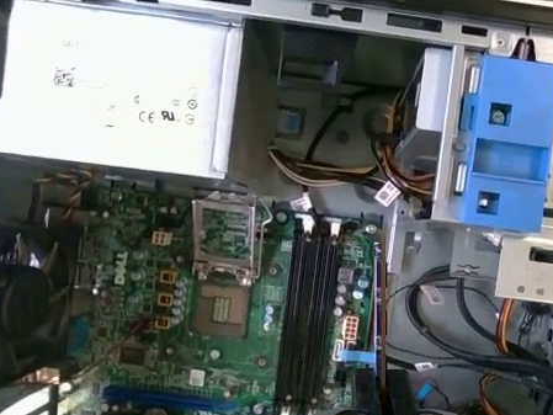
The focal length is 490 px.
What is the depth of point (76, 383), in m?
0.39
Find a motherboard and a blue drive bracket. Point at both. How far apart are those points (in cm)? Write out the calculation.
Motherboard: at (227, 317), depth ≈ 39.0 cm
Blue drive bracket: at (509, 117), depth ≈ 23.5 cm
Gap across the image ≈ 21.0 cm
Depth gap = 39.0 - 23.5 = 15.5 cm
Straight-line distance = √(gap across the image² + depth gap²) = √(21.0² + 15.5²) = 26.1 cm
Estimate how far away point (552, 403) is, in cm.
35.2
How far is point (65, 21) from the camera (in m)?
0.24
